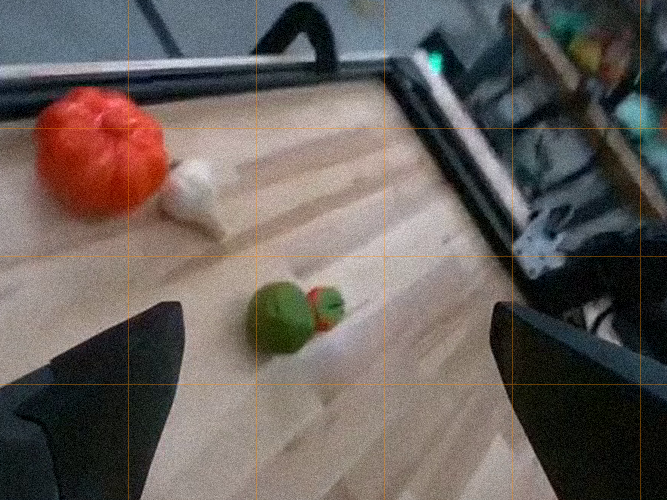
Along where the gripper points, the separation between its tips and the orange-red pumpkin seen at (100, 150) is 18.9 centimeters.
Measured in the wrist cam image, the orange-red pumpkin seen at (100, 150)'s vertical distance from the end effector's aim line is 0.8 centimeters up.
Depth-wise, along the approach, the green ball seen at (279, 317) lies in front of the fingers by 19.6 centimeters.
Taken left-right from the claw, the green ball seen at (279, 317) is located 2.4 centimeters to the left.
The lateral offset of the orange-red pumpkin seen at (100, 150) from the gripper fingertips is 12.6 centimeters to the left.
